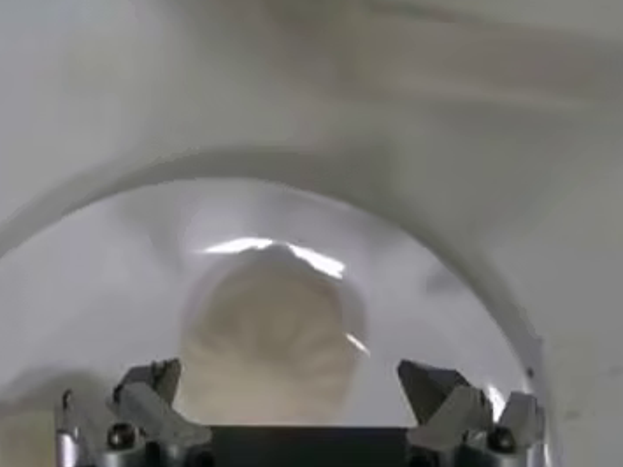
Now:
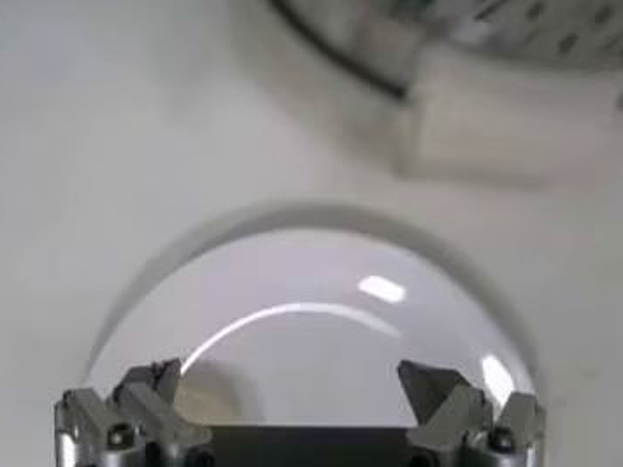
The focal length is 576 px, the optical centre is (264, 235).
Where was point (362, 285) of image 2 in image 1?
[299, 257]
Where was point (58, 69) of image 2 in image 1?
out of view
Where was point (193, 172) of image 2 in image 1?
[60, 100]
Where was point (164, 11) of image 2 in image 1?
out of view
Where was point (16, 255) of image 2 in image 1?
out of view
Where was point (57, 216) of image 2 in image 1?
out of view
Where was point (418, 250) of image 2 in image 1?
[378, 207]
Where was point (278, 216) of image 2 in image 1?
[181, 162]
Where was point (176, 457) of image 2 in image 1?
on the gripper
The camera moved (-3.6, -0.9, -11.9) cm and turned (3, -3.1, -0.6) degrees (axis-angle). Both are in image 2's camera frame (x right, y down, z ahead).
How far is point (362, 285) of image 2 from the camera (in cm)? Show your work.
Same point in image 1: (299, 257)
Lens distortion: small
With the camera's turn undone = (299, 257) rotated by (-3, 3.1, 0.6) degrees = (330, 288)
Parallax in x = 330 - 362 = -32 px
Pixels from centre = 330 - 264 = 66 px
Depth = (focal length * move right - pixels from centre * move ahead) / parallax = (576 * (-3.6) - 66 * (-11.9)) / (-32) = (-2073.6 - (-785.4)) / (-32) = -1288.2 / (-32) = 40.3 cm
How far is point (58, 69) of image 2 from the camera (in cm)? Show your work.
Same point in image 1: out of view, so can't triangulate
Depth by eye: about 42.6 cm
